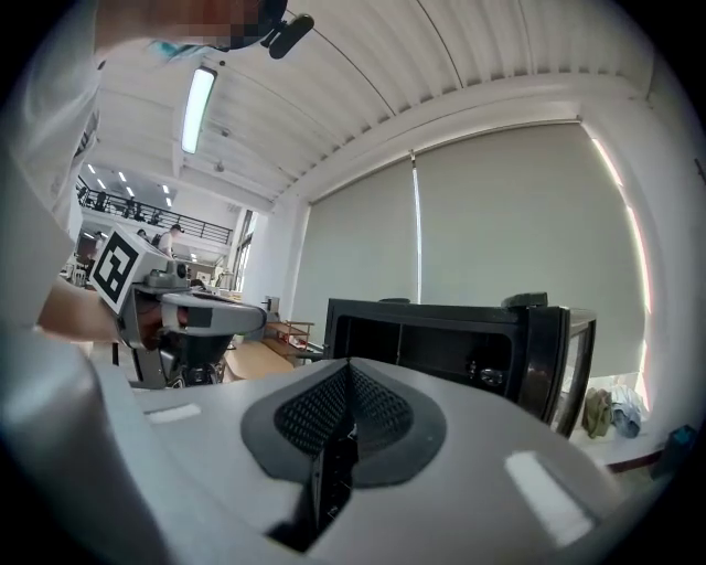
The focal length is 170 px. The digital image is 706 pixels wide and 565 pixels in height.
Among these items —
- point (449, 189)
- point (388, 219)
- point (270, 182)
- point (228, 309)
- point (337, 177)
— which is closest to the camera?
point (228, 309)

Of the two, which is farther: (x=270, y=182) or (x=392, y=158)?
(x=270, y=182)

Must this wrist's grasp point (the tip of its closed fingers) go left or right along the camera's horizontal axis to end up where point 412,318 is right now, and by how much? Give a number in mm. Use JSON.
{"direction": "right", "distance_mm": 113}

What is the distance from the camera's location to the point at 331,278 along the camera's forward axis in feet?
6.694

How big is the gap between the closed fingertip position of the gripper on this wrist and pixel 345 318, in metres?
0.290

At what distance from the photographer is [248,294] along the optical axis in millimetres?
3357

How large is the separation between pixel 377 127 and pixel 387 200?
91.9 cm

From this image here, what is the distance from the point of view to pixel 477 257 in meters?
1.063

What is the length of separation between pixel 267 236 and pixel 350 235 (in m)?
2.122

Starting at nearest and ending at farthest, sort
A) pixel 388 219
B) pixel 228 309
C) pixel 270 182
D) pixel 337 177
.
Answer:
pixel 228 309
pixel 388 219
pixel 337 177
pixel 270 182

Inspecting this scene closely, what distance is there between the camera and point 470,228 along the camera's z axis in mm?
1117

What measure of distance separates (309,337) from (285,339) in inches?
12.59

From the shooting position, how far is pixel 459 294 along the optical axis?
111.1 cm

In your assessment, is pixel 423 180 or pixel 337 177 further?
pixel 337 177

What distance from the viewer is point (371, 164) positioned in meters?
1.851

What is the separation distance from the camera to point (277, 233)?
2892 mm

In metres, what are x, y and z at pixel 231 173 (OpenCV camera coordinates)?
(-2.119, -1.823, 2.255)

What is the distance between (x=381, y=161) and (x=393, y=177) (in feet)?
0.971

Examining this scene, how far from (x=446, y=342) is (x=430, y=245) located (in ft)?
3.356

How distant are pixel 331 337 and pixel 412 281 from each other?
45.46 inches

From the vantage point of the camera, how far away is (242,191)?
105.95 inches

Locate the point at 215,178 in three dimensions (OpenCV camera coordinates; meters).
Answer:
(-2.512, -1.837, 2.281)

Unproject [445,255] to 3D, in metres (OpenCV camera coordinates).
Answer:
(0.736, -0.182, 1.227)

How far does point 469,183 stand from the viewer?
1146 mm

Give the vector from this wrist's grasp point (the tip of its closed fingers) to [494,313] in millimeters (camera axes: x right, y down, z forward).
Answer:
(216, 0, 94)

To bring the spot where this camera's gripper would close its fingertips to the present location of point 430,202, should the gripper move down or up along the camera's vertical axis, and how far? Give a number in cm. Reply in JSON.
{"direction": "up", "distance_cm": 74.3}
